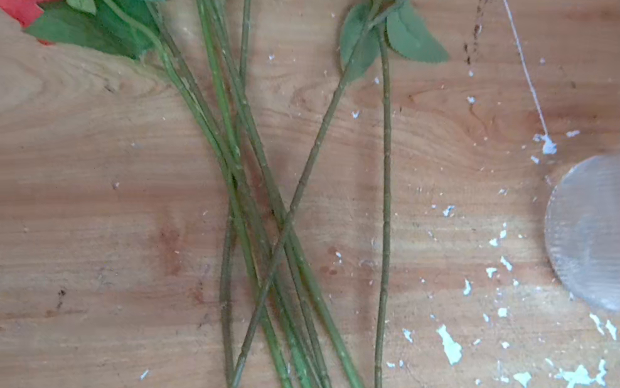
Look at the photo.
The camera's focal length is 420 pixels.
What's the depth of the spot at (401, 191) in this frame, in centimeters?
Estimated at 25.9 cm.
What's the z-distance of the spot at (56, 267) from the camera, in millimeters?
About 234 mm.
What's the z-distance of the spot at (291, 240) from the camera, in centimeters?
23.9 cm from the camera.
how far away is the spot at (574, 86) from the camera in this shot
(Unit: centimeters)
Depth: 28.8 cm.
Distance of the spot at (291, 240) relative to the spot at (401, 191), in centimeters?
approx 7.5 cm
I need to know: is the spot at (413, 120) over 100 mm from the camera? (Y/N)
Y.
